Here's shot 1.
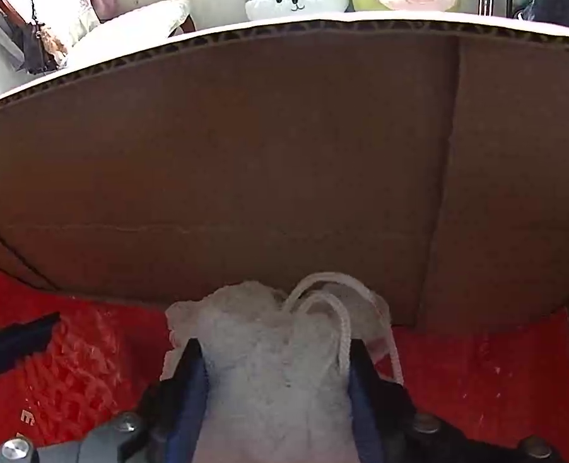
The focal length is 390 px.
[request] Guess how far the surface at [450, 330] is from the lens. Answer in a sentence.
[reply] The surface at [450, 330] appears at a camera distance of 15.0 cm.
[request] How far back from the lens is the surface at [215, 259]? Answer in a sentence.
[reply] The z-distance from the camera to the surface at [215, 259] is 13.2 cm.
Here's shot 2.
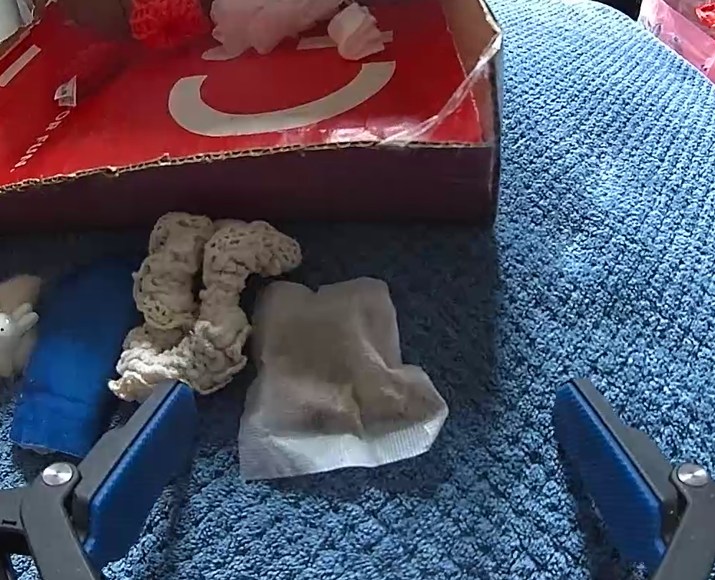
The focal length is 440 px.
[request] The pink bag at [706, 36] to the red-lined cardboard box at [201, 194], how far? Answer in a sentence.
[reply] The real-world distance between the pink bag at [706, 36] and the red-lined cardboard box at [201, 194] is approximately 75.2 cm.
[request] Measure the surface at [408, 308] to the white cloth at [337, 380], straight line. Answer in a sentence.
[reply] The surface at [408, 308] and the white cloth at [337, 380] are 3.5 cm apart.
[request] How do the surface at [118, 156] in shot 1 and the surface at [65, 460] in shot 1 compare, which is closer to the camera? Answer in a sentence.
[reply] The nearer to the camera, of the surface at [118, 156] in shot 1 and the surface at [65, 460] in shot 1, is the surface at [65, 460] in shot 1.
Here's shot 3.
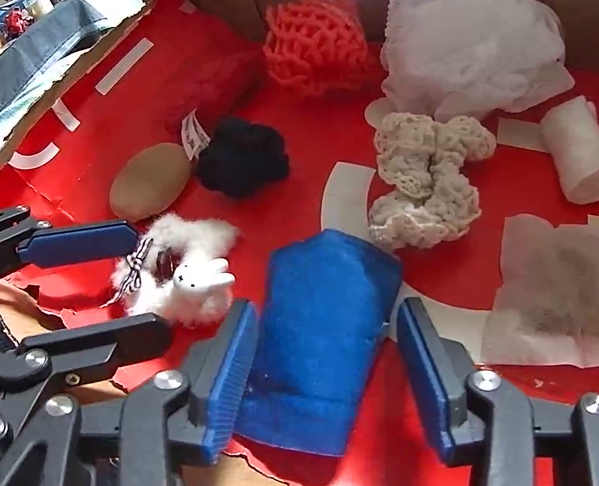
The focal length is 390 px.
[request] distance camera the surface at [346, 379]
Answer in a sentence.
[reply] From the look of it, the surface at [346, 379] is 11.2 cm from the camera.
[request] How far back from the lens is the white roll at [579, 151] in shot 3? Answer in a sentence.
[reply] The estimated depth of the white roll at [579, 151] in shot 3 from the camera is 12.7 cm.
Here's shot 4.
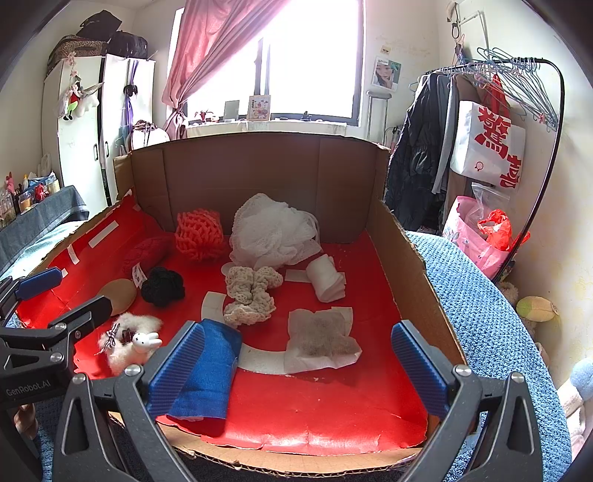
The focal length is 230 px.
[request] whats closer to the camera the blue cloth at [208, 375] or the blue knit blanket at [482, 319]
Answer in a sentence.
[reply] Comparing the blue cloth at [208, 375] and the blue knit blanket at [482, 319], the smaller distance from the camera belongs to the blue cloth.
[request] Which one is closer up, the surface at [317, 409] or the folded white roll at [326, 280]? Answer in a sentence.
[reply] In the depth comparison of the surface at [317, 409] and the folded white roll at [326, 280], the closer one is the surface at [317, 409].
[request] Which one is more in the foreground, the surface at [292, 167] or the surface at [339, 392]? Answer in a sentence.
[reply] The surface at [292, 167] and the surface at [339, 392] differ in depth, and the closer of them is the surface at [339, 392].
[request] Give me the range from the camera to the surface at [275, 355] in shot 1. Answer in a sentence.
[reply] The surface at [275, 355] in shot 1 lies at roughly 9.8 cm from the camera.
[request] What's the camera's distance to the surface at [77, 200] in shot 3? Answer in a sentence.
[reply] Measured from the camera, the surface at [77, 200] in shot 3 is 21.1 cm away.
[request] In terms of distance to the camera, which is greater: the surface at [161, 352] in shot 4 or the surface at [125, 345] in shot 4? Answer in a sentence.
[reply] Given the surface at [161, 352] in shot 4 and the surface at [125, 345] in shot 4, the farther one from the lens is the surface at [125, 345] in shot 4.
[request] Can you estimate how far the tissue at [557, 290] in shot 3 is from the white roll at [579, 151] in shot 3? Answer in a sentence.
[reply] Taking depth into account, the white roll at [579, 151] in shot 3 and the tissue at [557, 290] in shot 3 are 6.4 cm apart.
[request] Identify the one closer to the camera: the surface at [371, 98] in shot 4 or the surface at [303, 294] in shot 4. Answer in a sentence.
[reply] Between the surface at [303, 294] in shot 4 and the surface at [371, 98] in shot 4, the nearer to the camera turns out to be the surface at [303, 294] in shot 4.
